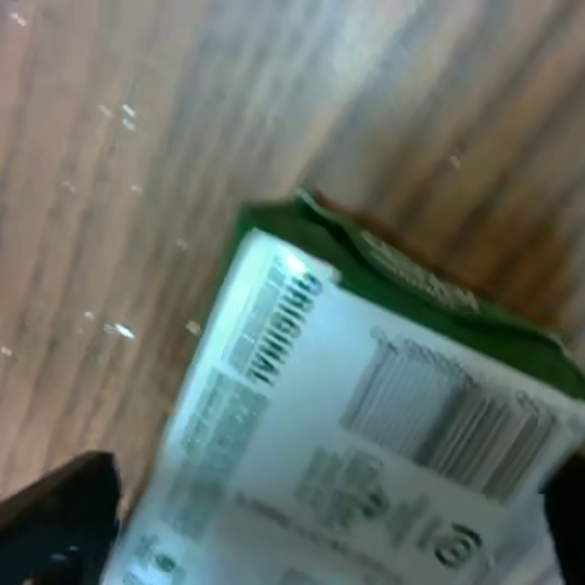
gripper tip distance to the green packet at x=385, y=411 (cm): 3
